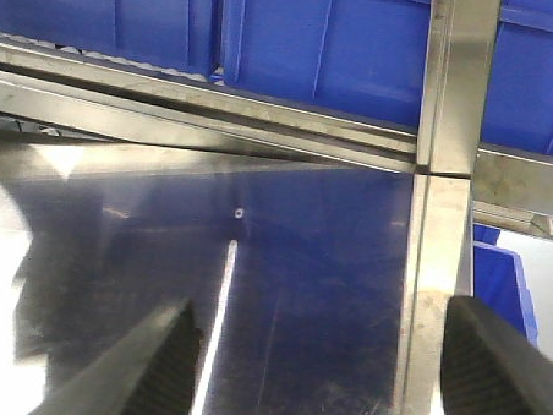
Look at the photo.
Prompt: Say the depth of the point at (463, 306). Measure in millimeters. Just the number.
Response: 116

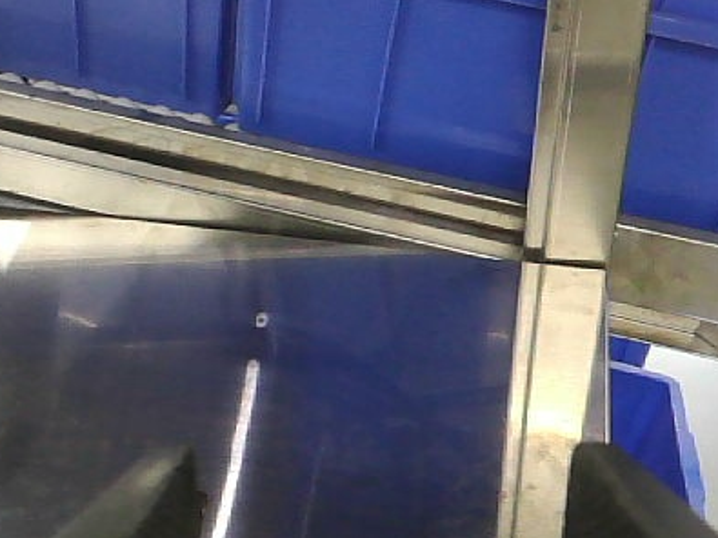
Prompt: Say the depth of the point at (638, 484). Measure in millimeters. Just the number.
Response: 103

